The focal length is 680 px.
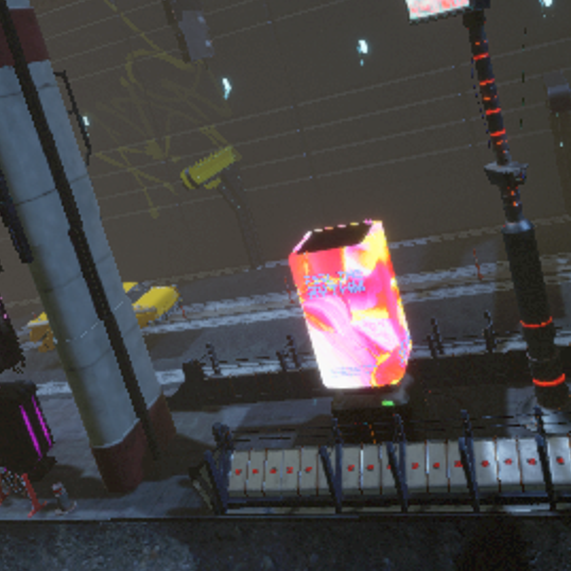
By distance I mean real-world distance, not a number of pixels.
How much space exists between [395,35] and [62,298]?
1525cm

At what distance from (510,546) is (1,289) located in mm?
27824

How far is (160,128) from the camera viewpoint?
88.4 feet

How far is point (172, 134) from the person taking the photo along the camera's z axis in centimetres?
2673

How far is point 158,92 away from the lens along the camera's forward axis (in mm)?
26325

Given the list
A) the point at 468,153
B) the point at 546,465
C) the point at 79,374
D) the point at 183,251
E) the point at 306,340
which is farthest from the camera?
the point at 183,251

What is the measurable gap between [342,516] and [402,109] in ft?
50.4

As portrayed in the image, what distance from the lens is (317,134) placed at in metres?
24.9

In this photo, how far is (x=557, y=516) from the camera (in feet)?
37.2

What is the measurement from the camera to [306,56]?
24.0m

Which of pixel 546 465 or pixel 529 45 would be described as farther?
pixel 529 45

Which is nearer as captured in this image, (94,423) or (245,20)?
(94,423)

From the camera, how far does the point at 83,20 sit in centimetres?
2576

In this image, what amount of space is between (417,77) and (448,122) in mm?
1951

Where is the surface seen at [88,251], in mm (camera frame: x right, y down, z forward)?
(-4129, -808, 14192)

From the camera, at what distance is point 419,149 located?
24.0 meters

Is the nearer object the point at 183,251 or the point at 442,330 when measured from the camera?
the point at 442,330

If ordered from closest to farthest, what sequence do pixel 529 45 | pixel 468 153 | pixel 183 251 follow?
pixel 529 45, pixel 468 153, pixel 183 251

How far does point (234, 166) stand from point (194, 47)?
4.97 m

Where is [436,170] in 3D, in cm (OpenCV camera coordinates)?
(542, -427, 2414)

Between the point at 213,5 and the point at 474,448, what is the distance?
1864 cm

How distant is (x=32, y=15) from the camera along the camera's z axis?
525 inches

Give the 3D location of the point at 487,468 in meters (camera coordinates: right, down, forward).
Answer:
(3.40, 2.97, 12.03)
